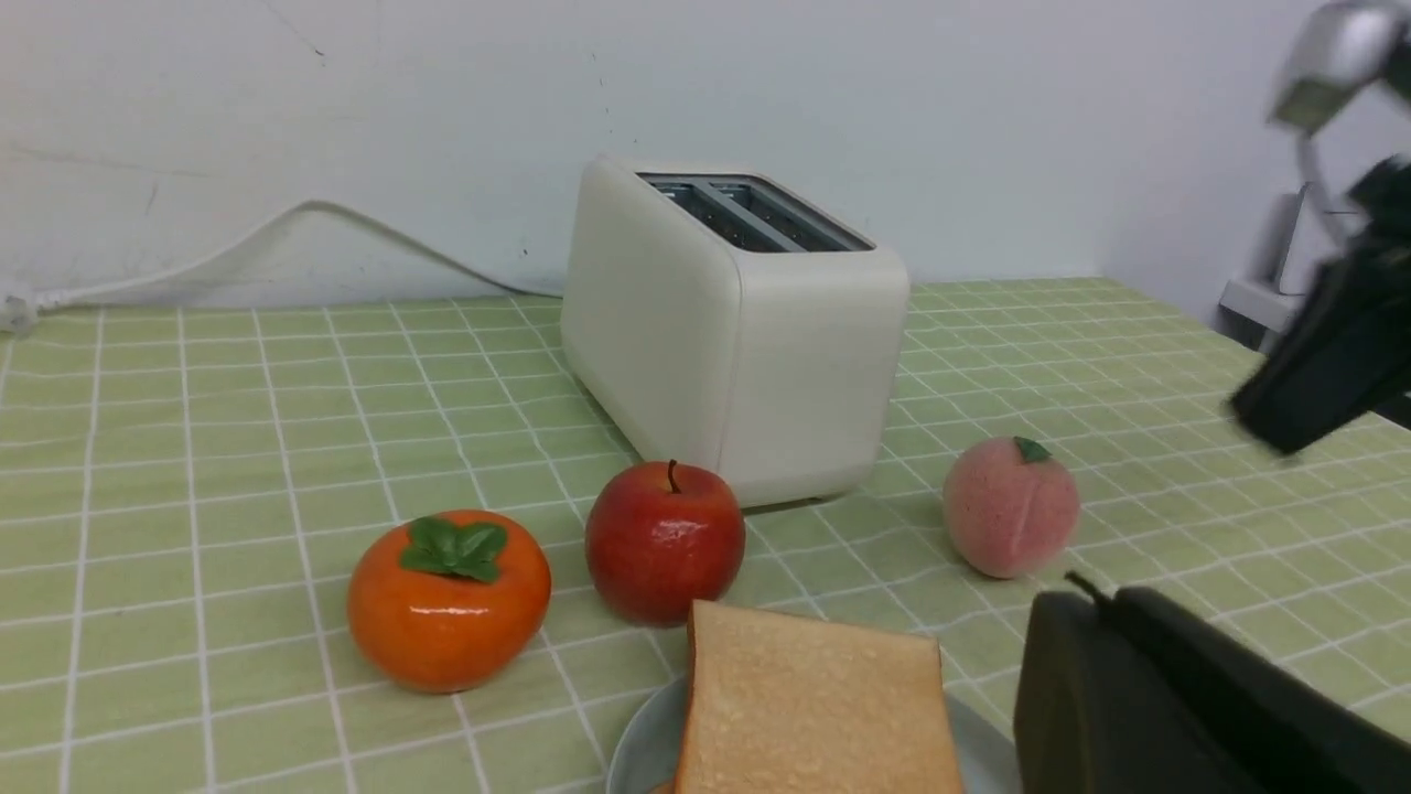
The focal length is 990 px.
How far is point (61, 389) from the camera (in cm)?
58.1
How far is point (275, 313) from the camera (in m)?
0.717
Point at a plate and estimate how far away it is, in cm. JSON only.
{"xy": [641, 749], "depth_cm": 40.1}
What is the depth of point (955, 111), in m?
0.958
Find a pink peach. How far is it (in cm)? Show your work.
Position in the image: (1010, 506)
Edges: (989, 439), (1033, 573)
Apparent size = √((1033 − 989)² + (573 − 439)²) = 141 px
Real size ≈ 7.7 cm
Depth = focal length × real size / apparent size = 990 × 7.7 / 141 = 54.1 cm
